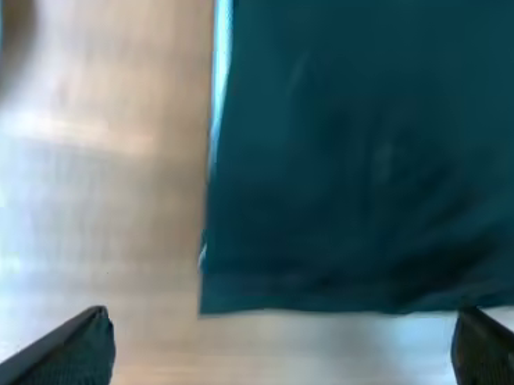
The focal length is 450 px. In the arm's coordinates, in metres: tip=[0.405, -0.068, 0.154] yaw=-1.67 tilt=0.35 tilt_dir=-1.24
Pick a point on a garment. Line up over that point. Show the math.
Garment: at (473, 153)
Where the gripper would land: (190, 143)
Gap right in the image ≈ 0.186 m
Gap up in the image ≈ -0.021 m
Image right, in the arm's axes = (cos(yaw), sin(yaw)) = (cos(-1.67), sin(-1.67)) = (-0.099, -0.995)
Image up, in the arm's axes = (-sin(yaw), cos(yaw)) = (0.995, -0.099)
Move = gap right * image right + gap up * image up = 0.186 * (-0.099, -0.995) + (-0.021) * (0.995, -0.099) = (-0.039, -0.183) m
New position = tip + move = (0.405, -0.068) + (-0.039, -0.183) = (0.366, -0.251) m
Length of the move = sqrt((-0.039)^2 + (-0.183)^2) = 0.187 m
Lined up before the move (within 0.02 m)? 0.187 >= 0.02, so no
